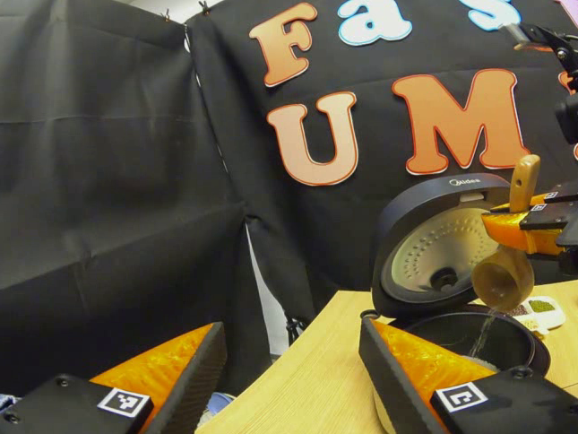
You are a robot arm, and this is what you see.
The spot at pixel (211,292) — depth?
Around 96.5 centimetres
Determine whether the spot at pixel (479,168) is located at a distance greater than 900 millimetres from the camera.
No
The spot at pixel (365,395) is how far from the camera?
Around 42.1 centimetres
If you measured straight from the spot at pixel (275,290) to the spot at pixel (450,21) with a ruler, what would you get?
Around 133.1 centimetres
